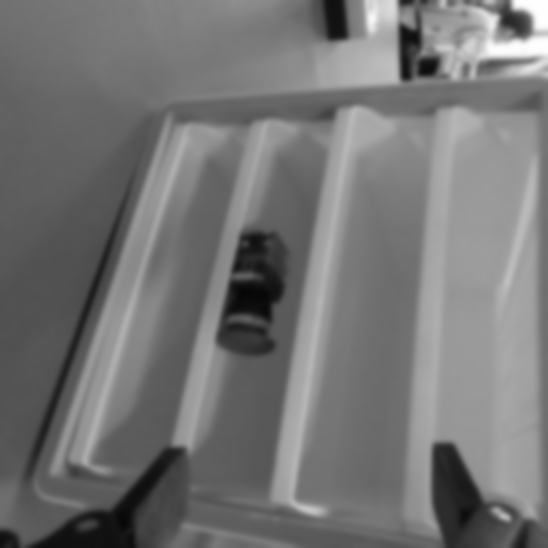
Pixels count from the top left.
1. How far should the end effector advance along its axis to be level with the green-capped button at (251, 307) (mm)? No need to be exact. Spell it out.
one hundred twenty-nine millimetres
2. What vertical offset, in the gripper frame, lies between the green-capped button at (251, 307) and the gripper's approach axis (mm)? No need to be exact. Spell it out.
thirty-eight millimetres up
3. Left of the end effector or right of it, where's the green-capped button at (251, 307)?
left
